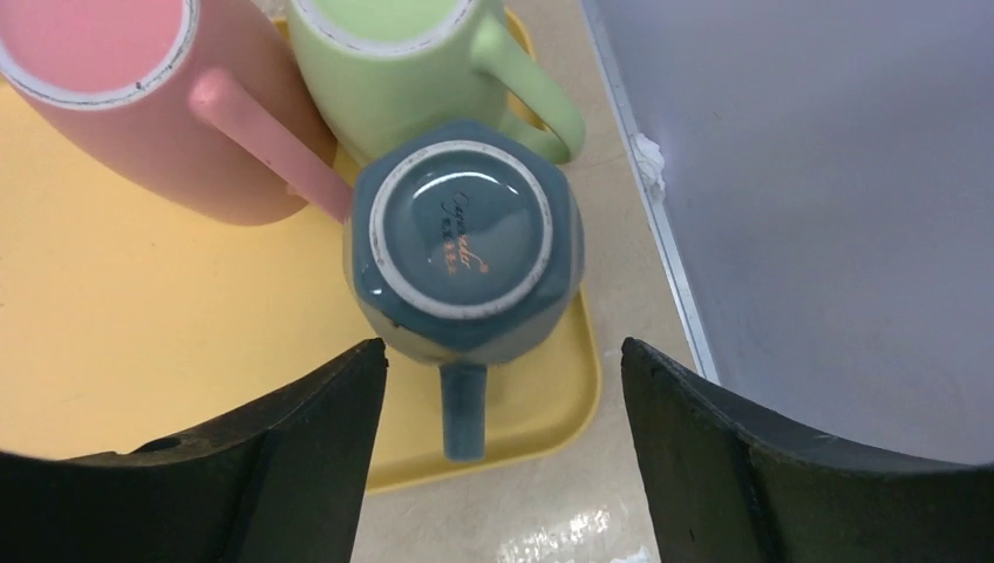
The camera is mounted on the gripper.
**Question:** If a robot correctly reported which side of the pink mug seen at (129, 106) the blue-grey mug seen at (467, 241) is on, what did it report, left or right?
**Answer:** Right

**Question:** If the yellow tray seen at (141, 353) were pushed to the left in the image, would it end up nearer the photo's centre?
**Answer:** No

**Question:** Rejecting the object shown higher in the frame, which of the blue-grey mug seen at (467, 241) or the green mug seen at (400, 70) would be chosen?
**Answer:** The blue-grey mug

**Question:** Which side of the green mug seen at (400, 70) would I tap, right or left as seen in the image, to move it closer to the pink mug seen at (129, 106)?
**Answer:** Right

